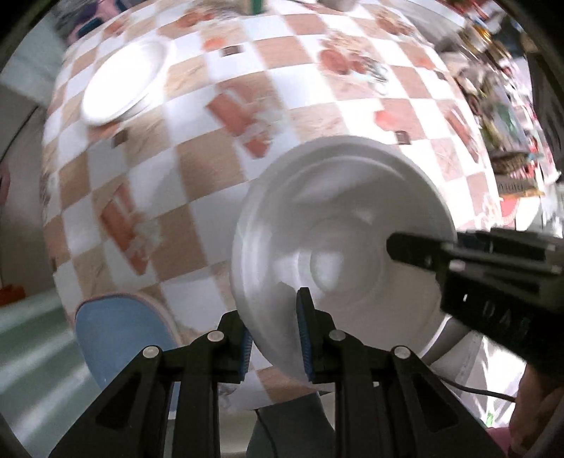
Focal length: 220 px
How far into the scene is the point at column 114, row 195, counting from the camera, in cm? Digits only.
19.0

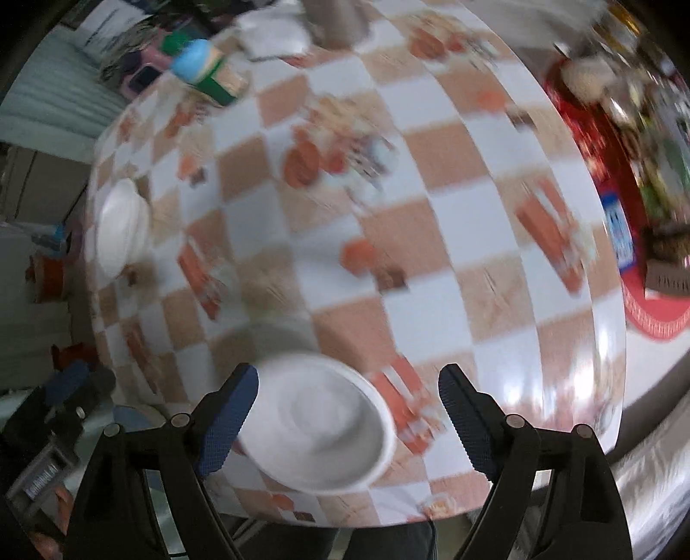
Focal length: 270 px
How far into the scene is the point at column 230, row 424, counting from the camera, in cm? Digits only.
8.0

